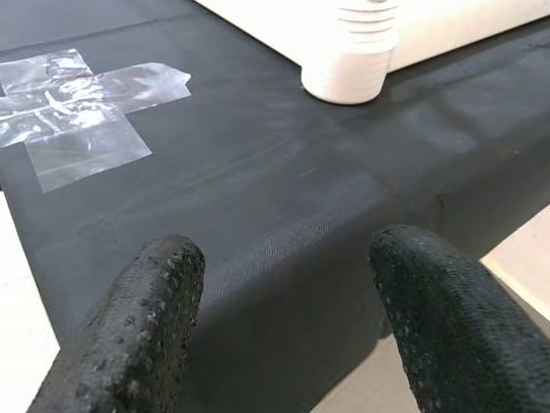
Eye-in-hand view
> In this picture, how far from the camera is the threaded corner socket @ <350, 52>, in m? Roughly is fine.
I'd estimate 0.24 metres.
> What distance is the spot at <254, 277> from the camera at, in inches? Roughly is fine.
Depth: 6 inches.
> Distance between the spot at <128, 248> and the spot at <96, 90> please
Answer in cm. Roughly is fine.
Close to 14 centimetres.
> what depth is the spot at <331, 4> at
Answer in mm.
Estimated at 234 millimetres.
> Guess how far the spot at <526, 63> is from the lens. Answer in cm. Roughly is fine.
33 centimetres, roughly.
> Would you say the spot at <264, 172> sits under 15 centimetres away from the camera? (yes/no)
No
